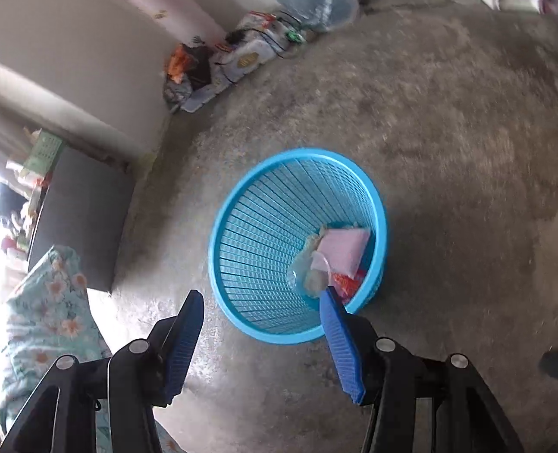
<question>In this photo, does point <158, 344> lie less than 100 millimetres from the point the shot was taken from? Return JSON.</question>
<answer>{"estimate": true}</answer>
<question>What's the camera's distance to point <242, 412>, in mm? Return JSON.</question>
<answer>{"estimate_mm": 497}</answer>
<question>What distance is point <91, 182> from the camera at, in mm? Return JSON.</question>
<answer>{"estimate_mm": 936}</answer>
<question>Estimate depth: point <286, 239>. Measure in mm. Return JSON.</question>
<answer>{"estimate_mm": 498}</answer>
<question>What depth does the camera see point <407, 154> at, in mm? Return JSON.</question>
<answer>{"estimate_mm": 488}</answer>
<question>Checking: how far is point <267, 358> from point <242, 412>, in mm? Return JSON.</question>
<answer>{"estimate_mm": 158}</answer>
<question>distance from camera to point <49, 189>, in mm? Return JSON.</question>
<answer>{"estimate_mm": 765}</answer>
